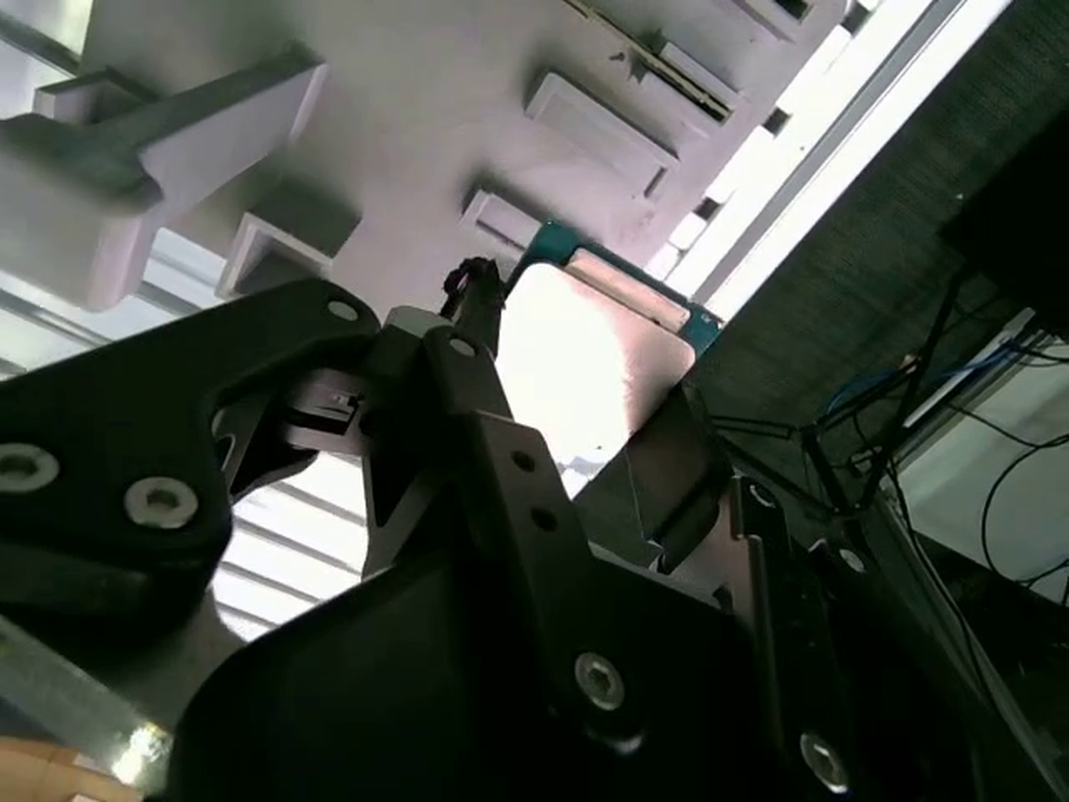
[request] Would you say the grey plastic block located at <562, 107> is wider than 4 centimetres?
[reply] no
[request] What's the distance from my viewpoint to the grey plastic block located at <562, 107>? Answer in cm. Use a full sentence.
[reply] The camera is separated from the grey plastic block located at <562, 107> by 23.0 centimetres.
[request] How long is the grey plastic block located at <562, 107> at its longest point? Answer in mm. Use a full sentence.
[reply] The real-world length of the grey plastic block located at <562, 107> comes to approximately 55 millimetres.
